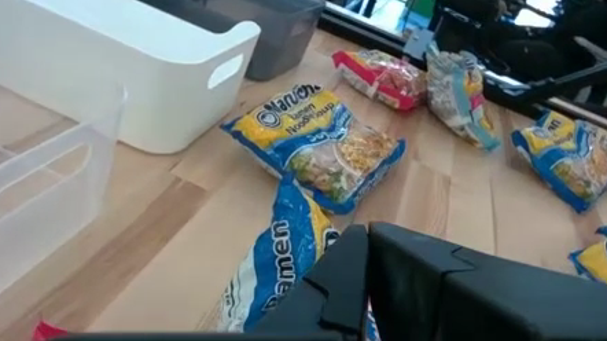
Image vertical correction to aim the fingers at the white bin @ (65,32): up
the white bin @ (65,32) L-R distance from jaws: left 18.4cm
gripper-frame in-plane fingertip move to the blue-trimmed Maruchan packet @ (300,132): left 3.1cm; down 4.3cm
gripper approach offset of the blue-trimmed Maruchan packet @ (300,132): 25.6cm
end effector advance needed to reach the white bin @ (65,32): 21.1cm
